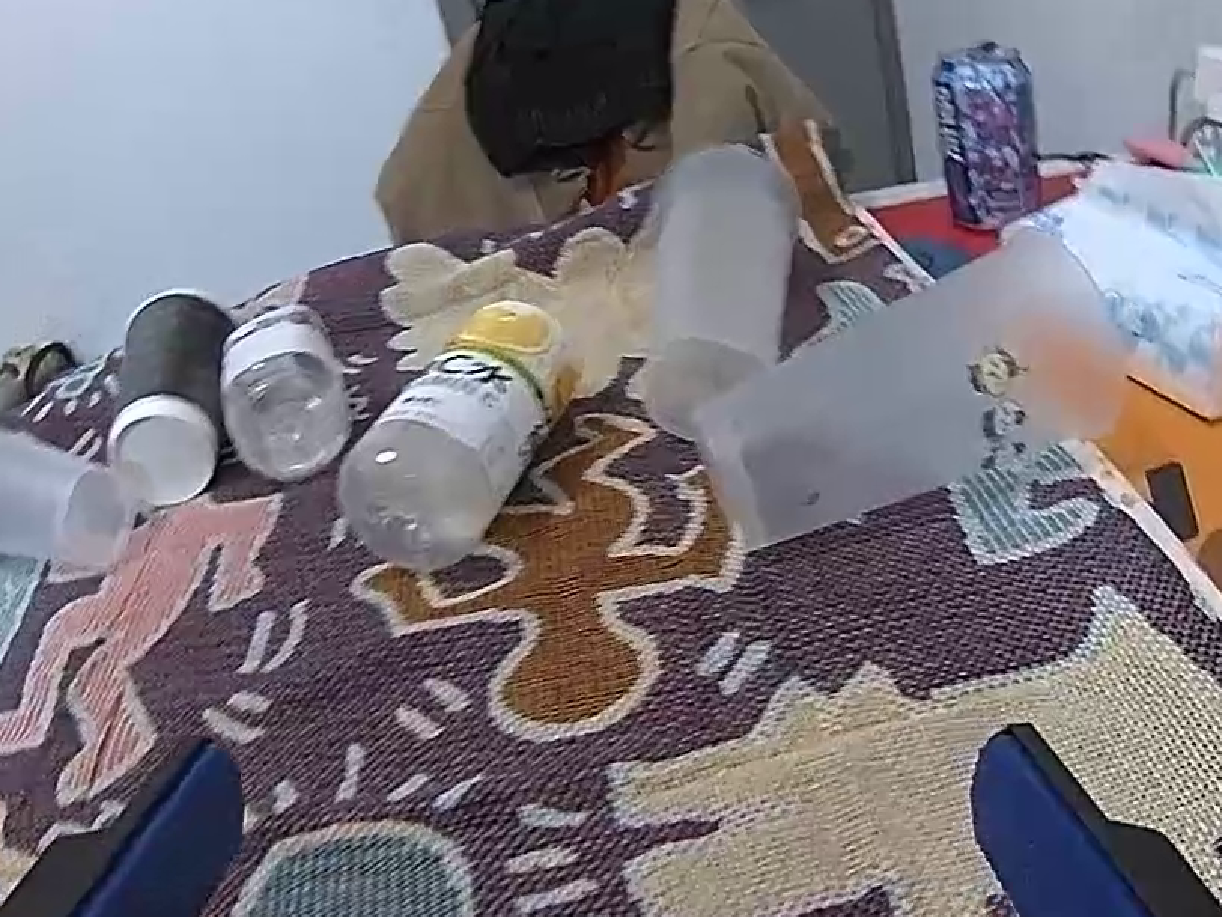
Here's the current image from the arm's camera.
the yellow-capped bottle width (centimetres): 6.2
nearer item, the purple can vs the yellow-capped bottle: yellow-capped bottle
nearest pick (the dark cup, the tissue box): tissue box
